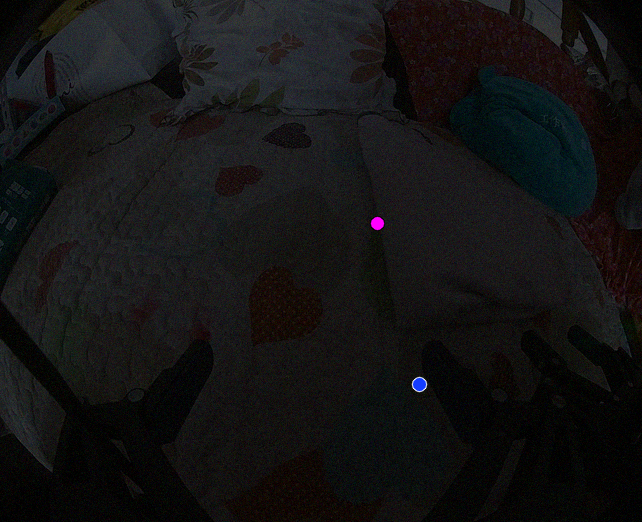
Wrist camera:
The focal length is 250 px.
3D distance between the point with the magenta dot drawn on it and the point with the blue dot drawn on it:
14.7 cm
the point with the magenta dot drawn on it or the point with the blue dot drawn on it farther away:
the point with the magenta dot drawn on it
